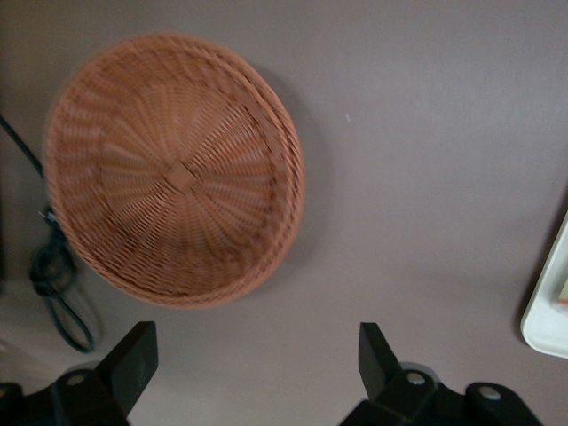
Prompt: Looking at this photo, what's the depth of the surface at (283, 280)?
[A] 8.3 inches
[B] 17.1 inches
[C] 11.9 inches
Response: B

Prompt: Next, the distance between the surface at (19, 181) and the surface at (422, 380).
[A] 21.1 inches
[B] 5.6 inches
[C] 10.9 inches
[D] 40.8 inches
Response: A

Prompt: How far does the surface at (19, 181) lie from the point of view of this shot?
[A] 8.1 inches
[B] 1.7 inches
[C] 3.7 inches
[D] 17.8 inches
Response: D

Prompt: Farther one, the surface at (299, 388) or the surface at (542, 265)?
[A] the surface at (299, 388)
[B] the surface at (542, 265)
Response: A

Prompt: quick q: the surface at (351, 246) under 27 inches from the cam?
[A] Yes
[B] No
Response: A

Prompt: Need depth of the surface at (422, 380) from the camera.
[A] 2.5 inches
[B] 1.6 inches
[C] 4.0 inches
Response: C

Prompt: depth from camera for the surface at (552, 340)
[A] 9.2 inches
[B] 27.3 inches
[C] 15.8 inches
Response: C

